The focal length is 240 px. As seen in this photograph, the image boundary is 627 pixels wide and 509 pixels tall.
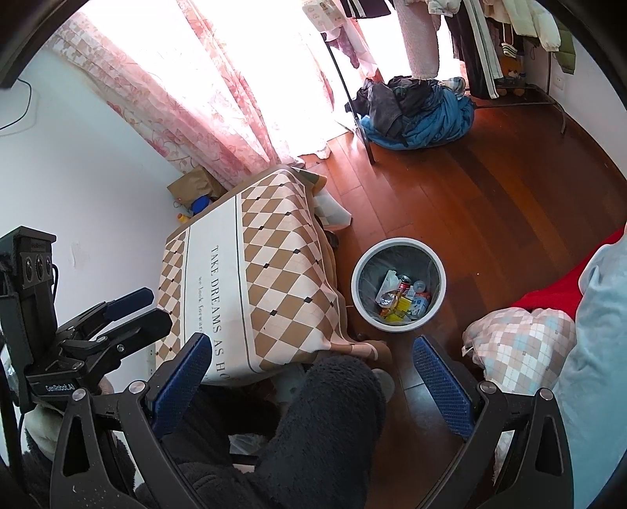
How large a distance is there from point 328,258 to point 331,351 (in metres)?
0.30

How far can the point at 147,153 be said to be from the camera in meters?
1.10

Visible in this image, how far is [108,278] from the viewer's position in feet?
2.62

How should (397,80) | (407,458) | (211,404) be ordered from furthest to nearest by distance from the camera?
(397,80), (407,458), (211,404)

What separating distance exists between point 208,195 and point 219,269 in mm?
966

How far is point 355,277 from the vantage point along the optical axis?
64.8cm

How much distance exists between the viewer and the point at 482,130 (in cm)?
92.9

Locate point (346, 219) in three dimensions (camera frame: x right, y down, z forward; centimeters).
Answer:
(15.2, -20.0, 103.4)

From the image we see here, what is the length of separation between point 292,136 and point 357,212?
573mm

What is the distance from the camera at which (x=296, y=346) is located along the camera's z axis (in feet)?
1.50

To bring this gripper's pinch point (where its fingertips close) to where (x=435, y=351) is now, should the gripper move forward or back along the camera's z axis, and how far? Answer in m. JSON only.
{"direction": "back", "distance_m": 0.039}

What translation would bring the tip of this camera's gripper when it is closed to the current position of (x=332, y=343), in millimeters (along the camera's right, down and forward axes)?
(41, 120, 338)

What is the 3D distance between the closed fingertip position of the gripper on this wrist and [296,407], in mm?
287

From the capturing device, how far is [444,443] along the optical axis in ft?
1.82

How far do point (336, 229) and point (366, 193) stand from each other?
233 millimetres

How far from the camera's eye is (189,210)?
4.753 feet

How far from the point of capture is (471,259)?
2.503 feet

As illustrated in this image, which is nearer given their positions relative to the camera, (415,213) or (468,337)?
(468,337)

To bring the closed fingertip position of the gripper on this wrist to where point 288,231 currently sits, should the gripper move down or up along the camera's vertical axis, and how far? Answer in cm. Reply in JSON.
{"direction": "up", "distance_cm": 11.9}

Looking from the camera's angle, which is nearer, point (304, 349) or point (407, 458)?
point (304, 349)

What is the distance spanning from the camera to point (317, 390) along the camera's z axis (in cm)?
34.0

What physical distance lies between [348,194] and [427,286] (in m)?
0.62

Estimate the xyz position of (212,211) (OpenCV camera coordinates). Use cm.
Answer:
(-34.1, -18.7, 77.6)

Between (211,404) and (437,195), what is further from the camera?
(437,195)

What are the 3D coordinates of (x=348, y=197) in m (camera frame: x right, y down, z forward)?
(0.177, -0.326, 1.122)

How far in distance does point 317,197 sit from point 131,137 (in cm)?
117.5

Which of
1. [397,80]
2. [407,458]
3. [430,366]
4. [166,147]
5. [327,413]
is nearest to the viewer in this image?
[430,366]
